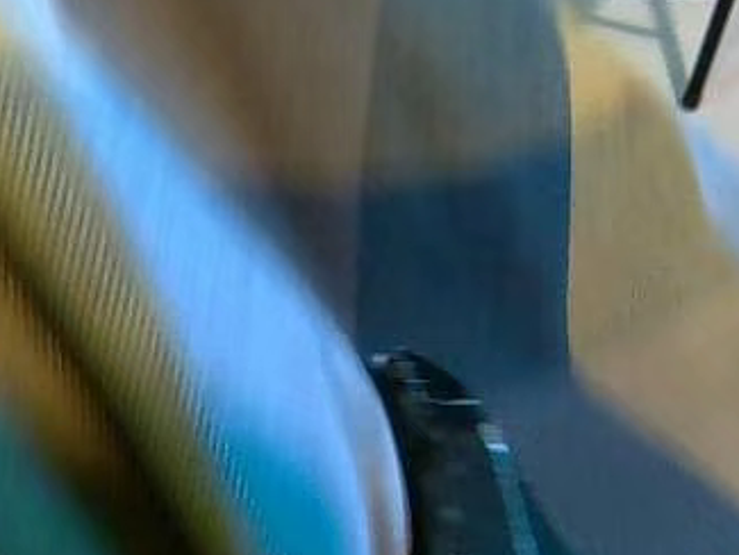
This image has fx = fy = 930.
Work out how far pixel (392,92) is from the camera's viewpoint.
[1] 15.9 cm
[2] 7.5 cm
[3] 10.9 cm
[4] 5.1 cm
[3] 10.9 cm
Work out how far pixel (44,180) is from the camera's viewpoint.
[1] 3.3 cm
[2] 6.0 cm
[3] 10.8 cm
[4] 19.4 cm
[2] 6.0 cm
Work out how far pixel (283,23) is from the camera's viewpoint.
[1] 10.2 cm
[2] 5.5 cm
[1] 10.2 cm
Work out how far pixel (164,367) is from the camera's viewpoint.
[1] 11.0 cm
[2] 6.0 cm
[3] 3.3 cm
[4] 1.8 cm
[2] 6.0 cm
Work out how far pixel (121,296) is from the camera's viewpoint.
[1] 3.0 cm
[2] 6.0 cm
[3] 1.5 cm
[2] 6.0 cm
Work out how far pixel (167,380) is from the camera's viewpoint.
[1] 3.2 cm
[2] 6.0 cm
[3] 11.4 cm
[2] 6.0 cm
